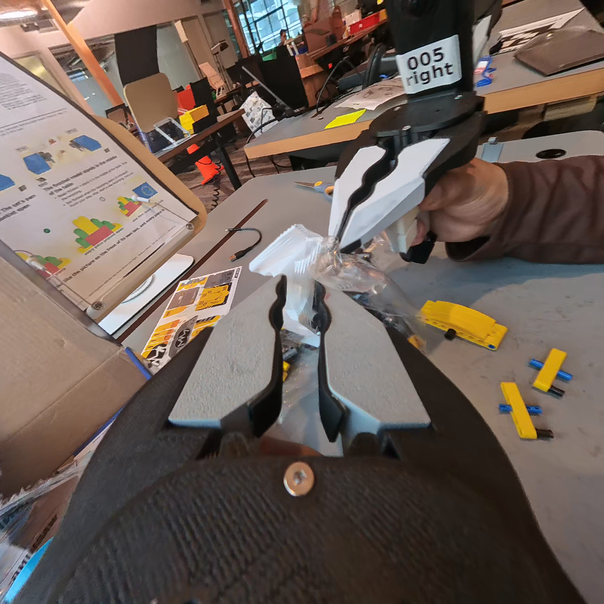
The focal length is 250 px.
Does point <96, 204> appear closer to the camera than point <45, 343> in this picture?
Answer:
No.
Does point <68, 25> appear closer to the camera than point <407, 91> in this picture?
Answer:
No.
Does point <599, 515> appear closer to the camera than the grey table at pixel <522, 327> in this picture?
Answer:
Yes.
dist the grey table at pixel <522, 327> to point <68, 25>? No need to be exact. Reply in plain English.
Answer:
distance from the grey table at pixel <522, 327> to point <68, 25> is roughly 7826mm
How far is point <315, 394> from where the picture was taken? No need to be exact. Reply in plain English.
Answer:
In this image, the depth of point <315, 394> is roughly 242mm.
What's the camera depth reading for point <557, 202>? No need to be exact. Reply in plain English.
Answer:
Relative to the camera, point <557, 202> sits at a depth of 228mm.
